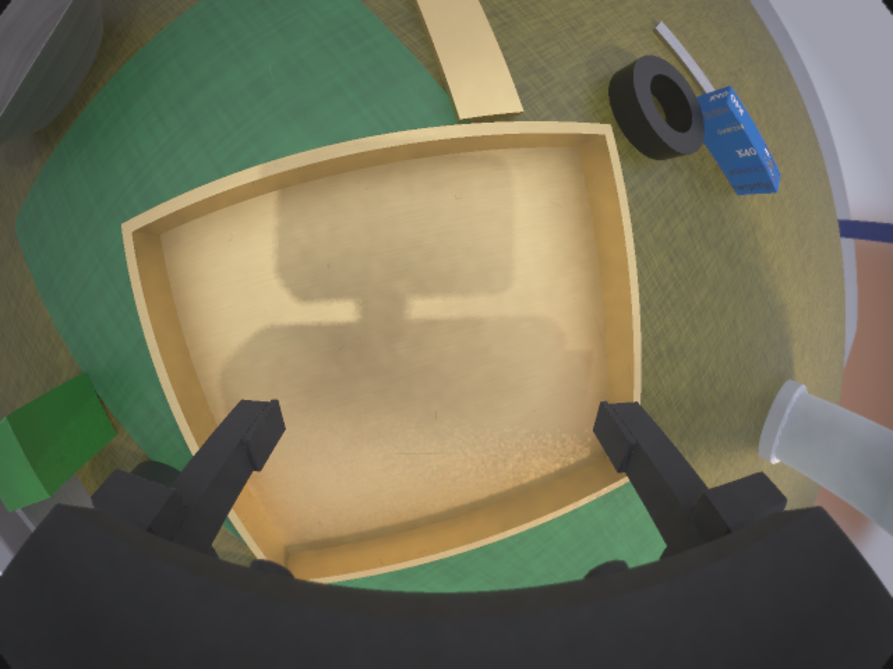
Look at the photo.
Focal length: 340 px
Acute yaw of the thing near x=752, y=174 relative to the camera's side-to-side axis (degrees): 33
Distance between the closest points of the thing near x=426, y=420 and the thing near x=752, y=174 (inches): 3.6
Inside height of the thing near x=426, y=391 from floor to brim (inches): 0.7
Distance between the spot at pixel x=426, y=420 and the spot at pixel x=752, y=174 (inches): 9.2
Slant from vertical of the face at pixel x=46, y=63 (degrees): 26
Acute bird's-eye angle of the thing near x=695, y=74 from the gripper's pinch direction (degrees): 37
